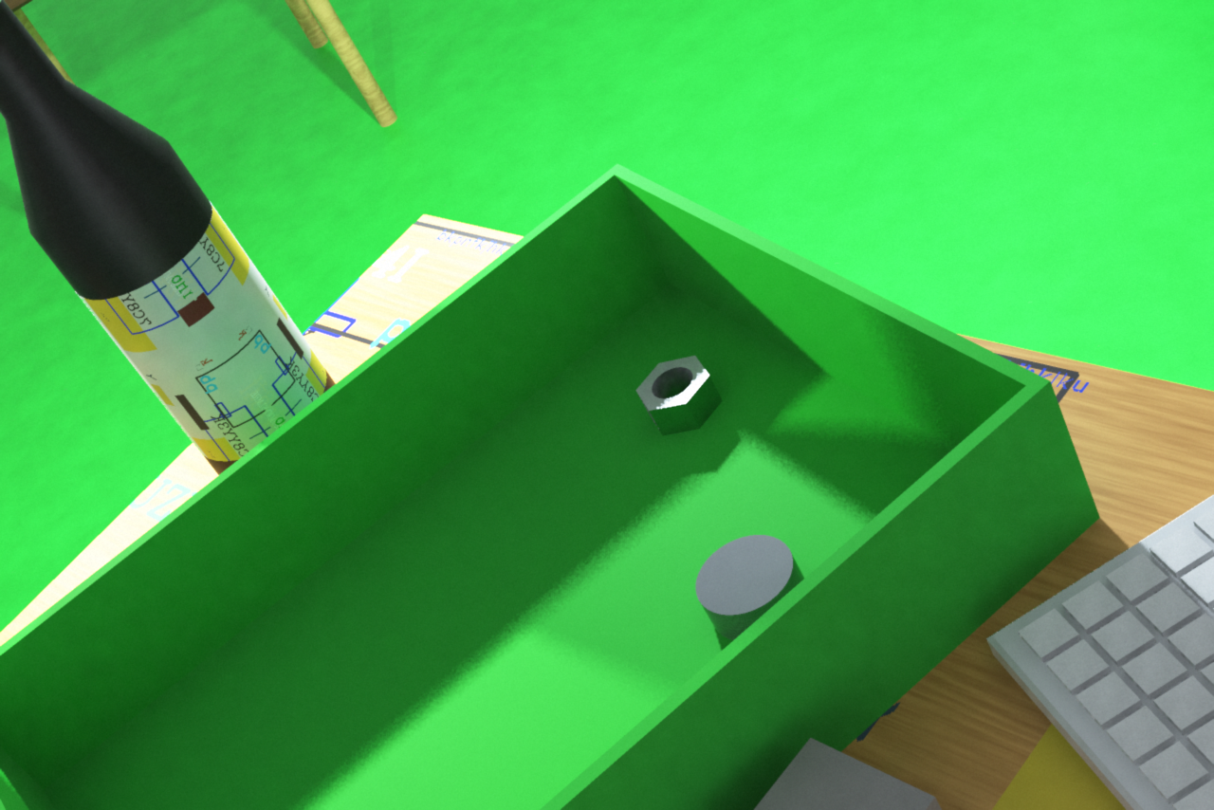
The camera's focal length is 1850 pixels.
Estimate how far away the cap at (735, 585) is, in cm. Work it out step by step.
Real size ≈ 4.3 cm
Opposite edges: (705, 612), (784, 543)
Size in pixels = √((784 − 705)² + (612 − 543)²) = 105 px
Depth = focal length × real size / size in pixels = 1850 × 4.3 / 105 = 75.8 cm
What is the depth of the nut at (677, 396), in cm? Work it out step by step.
Real size ≈ 3.2 cm
Opposite edges: (649, 412), (709, 378)
Size in pixels = √((709 − 649)² + (412 − 378)²) = 69 px
Depth = focal length × real size / size in pixels = 1850 × 3.2 / 69 = 85.8 cm
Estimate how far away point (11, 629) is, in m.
0.97
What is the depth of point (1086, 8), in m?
2.20
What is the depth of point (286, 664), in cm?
84.9
